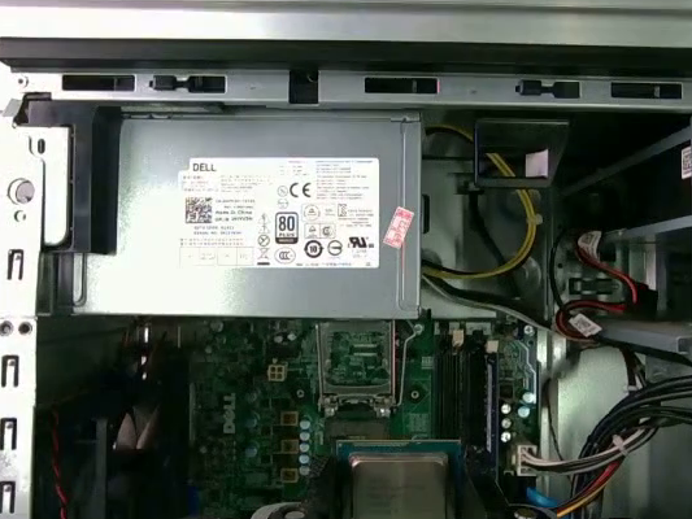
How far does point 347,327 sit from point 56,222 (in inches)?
7.46

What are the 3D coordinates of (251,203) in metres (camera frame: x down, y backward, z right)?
(-0.022, -0.200, -0.036)

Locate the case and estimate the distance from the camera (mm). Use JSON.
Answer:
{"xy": [346, 84], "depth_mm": 192}

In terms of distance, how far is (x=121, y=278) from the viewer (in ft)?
0.657

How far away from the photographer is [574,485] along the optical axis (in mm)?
285

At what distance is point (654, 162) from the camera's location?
0.230 m

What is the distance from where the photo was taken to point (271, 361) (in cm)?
33.7

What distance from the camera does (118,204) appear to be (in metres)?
0.201

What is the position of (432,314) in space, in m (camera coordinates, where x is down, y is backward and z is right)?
(0.037, -0.343, 0.059)

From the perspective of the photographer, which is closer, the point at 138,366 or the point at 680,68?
the point at 680,68

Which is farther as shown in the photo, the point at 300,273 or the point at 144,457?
the point at 144,457

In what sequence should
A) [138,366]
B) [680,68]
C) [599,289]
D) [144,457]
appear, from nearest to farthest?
[680,68] → [144,457] → [138,366] → [599,289]

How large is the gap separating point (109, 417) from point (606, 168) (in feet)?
0.901

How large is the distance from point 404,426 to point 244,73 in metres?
0.237

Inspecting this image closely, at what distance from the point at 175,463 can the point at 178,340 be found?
0.238ft

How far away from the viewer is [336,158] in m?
0.199

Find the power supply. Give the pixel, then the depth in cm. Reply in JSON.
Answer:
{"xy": [255, 235], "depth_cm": 19.9}

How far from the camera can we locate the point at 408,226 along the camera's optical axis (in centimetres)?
19.7

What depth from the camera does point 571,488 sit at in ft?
0.938
